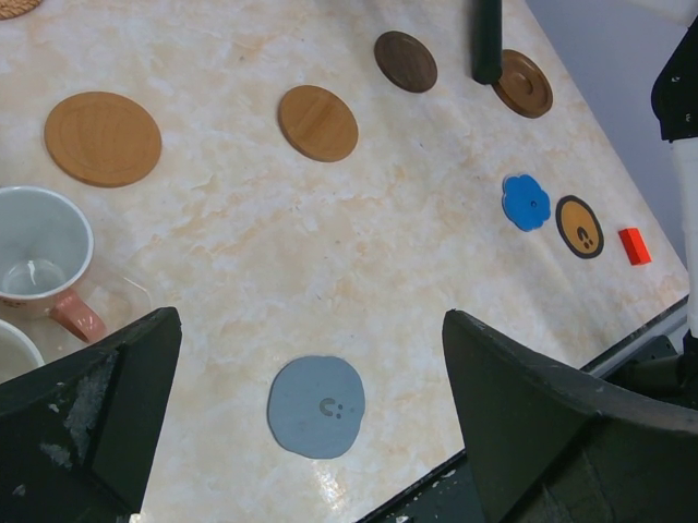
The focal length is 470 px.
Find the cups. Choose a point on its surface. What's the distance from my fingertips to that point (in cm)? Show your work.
Where the fingertips would meet: pixel (307, 323), depth ≈ 14.9 cm
Cups: pixel (25, 245), depth ≈ 32.1 cm
Ahead = object depth - fingertip depth = 32.1 - 14.9 = 17.2 cm
Right of the fingertips ≈ -19.4 cm
Down from the fingertips ≈ -3.0 cm
Distance = sqrt(ahead^2 + right^2 + down^2) = sqrt(17.2^2 + (-19.4)^2 + (-3.0)^2) = 26.1 cm
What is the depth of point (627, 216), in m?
0.669
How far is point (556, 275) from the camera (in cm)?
56.4
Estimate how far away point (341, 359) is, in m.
0.412
